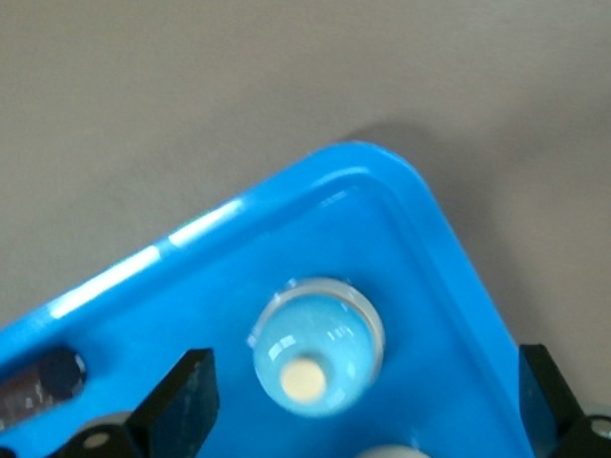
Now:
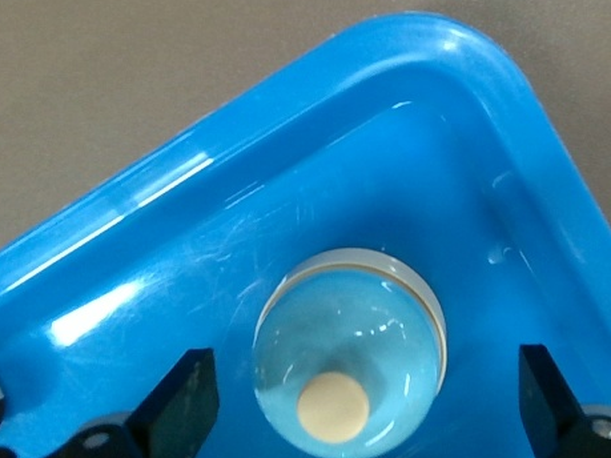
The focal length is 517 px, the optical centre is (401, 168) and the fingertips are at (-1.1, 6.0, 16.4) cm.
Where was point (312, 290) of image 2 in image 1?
[295, 307]
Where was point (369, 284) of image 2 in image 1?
[332, 304]
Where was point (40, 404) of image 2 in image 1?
[110, 373]
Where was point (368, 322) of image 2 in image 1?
[329, 329]
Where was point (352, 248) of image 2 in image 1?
[323, 277]
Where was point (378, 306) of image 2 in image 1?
[336, 319]
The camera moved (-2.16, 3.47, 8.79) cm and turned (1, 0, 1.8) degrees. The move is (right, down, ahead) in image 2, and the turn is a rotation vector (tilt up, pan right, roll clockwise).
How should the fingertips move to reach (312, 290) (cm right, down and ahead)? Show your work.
Match in image 1: (295, 307)
Lens distortion: small
Without the rotation = (295, 307) rotated by (-1, 0, -1.8) degrees = (299, 320)
Disparity in y = 320 - 290 = 30 px
Pixels from centre = 320 - 168 = 152 px
Depth = (focal length * move down - pixels from centre * move ahead) / disparity = (517 * 3.47 - 152 * 8.79) / 30 = (1793.99 - 1336.08) / 30 = 457.91 / 30 = 15.3 cm
Right of the camera = (x - centre x) * depth / focal length = (312 - 401) * 15.3 / 517 = -2.6 cm
Down from the camera = (y - centre y) * depth / focal length = (290 - 168) * 15.3 / 517 = 3.6 cm
Offset = (right, down, depth) - fingertips = (-2.6, 3.6, 15.3) - (-1.1, 6.0, 16.4) = (-1.5, -2.4, -1.1) cm
Would closing now pinch that exact spot? no
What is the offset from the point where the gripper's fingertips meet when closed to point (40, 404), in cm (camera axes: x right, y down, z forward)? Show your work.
Match in image 1: (110, 373)
Lens distortion: small
Without the rotation = (110, 373) rotated by (-1, 0, -1.8) degrees = (115, 393)
Disparity in x = 115 - 40 = 75 px
Pixels from centre = 115 - 401 = -286 px
Depth = (focal length * move right - pixels from centre * move ahead) / disparity = (517 * (-2.16) - (-286) * 8.79) / 75 = (-1116.72 - (-2513.94)) / 75 = 1397.22 / 75 = 18.6 cm
Right of the camera ~ -13.2 cm
Down from the camera ~ 8.5 cm
Offset = (right, down, depth) - fingertips = (-13.2, 8.5, 18.6) - (-1.1, 6.0, 16.4) = (-12.1, 2.5, 2.2) cm
Would closing now pinch that exact spot? no
